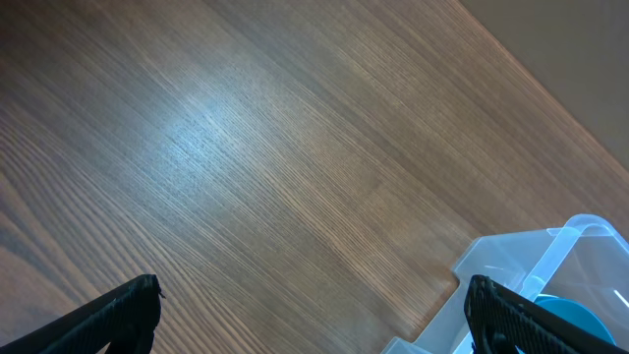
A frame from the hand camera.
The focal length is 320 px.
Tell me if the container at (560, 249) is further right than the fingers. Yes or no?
yes
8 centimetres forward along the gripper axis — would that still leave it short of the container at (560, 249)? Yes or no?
yes
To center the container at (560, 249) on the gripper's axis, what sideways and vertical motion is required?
right 20.2 centimetres; down 9.5 centimetres
